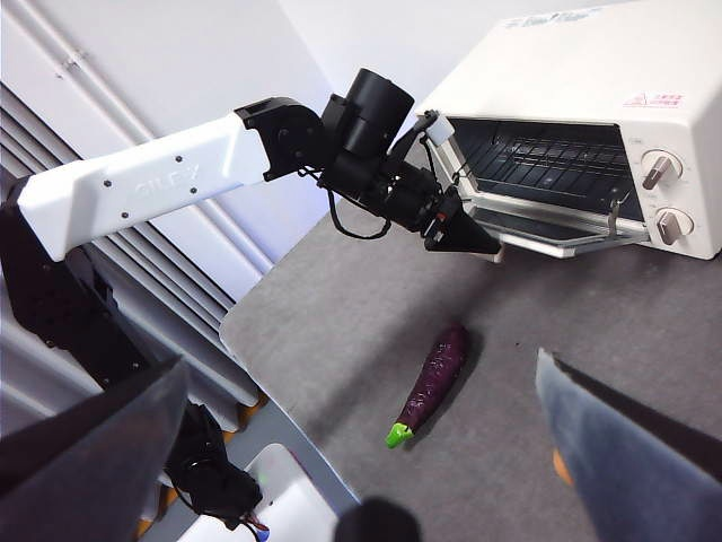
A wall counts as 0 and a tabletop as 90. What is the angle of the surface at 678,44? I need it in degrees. 89
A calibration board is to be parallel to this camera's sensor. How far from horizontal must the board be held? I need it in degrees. 54
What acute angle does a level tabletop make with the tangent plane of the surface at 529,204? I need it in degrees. 78
